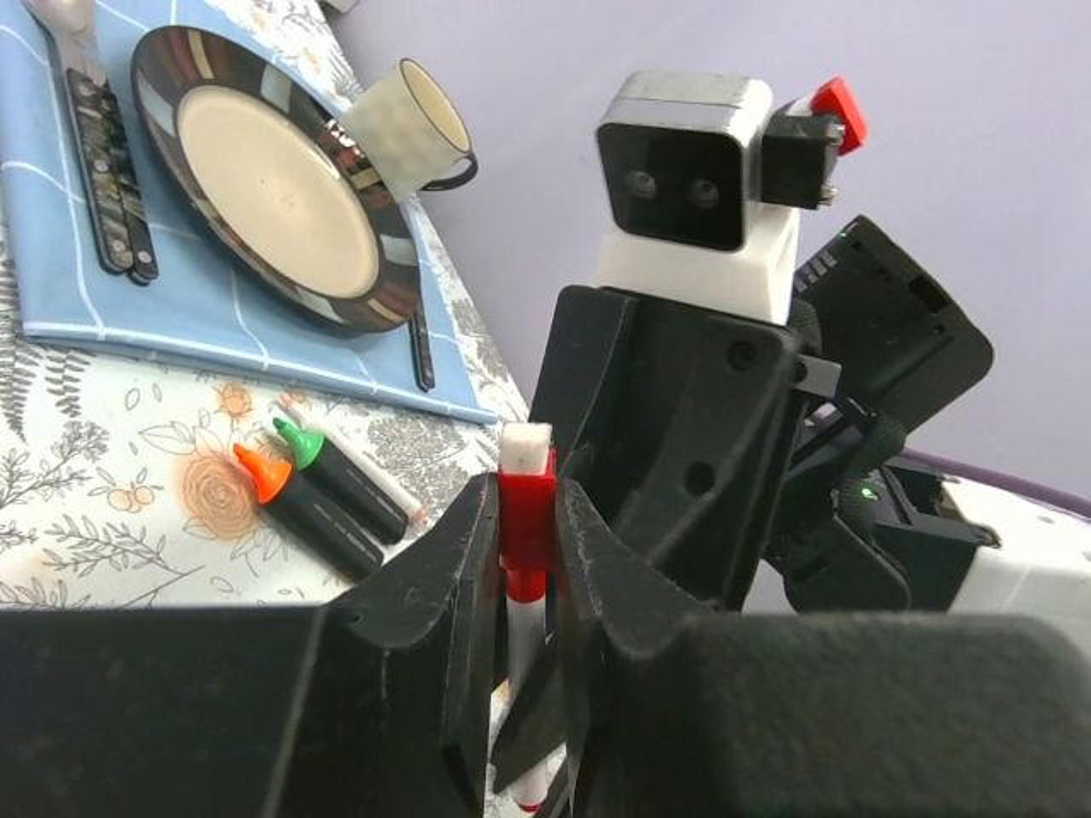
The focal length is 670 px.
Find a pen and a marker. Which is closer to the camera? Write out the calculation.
Pen: at (294, 408), depth ≈ 36.9 cm
Marker: at (316, 520), depth ≈ 32.9 cm
Depths: 32.9 < 36.9
Closer: marker
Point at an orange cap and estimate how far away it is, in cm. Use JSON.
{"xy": [270, 476], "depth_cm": 31.8}
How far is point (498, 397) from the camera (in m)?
0.604
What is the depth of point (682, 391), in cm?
17.9
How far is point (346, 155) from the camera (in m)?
0.514
